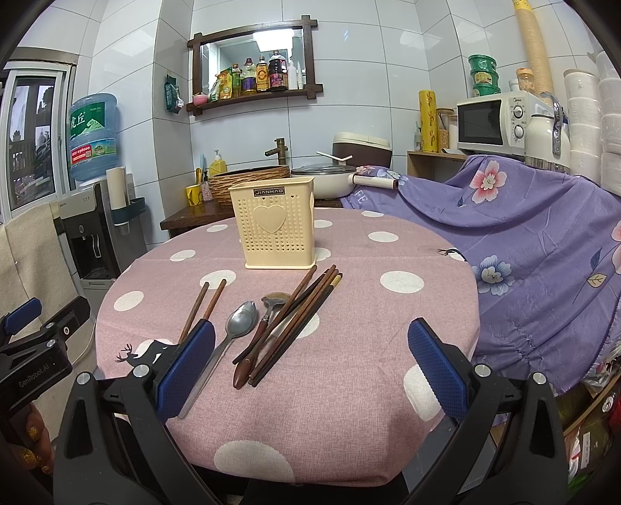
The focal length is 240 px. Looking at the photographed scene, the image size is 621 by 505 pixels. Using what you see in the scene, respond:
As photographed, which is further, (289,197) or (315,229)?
(315,229)

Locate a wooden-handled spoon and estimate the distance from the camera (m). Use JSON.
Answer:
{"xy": [243, 373], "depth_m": 0.209}

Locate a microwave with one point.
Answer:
(496, 120)

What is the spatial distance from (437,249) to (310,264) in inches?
10.86

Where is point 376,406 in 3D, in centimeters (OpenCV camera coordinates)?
(6.0, 14.0, 17.4)

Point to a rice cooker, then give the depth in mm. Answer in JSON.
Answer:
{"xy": [363, 149], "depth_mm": 1047}

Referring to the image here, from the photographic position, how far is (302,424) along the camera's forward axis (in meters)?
0.165

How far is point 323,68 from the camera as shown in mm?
1078

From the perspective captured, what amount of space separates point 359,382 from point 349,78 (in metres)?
1.450

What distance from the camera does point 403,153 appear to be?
4.234ft

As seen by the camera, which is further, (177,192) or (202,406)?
(177,192)

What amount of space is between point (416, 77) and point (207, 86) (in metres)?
1.284

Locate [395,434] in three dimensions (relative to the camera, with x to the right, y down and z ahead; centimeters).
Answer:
(7.1, 15.2, 14.5)

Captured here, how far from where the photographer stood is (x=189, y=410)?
6.77 inches

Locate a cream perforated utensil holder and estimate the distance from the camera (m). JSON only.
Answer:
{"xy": [273, 229], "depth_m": 0.407}

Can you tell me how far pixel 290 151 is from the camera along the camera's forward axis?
1271 millimetres

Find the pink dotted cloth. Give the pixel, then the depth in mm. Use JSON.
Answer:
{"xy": [369, 310], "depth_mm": 308}

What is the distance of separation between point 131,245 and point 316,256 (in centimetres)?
94.2

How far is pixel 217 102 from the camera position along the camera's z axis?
3.449ft

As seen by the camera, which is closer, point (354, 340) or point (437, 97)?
point (354, 340)

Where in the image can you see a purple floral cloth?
[543,241]

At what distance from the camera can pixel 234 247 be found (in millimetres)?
558

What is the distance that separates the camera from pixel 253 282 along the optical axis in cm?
39.8
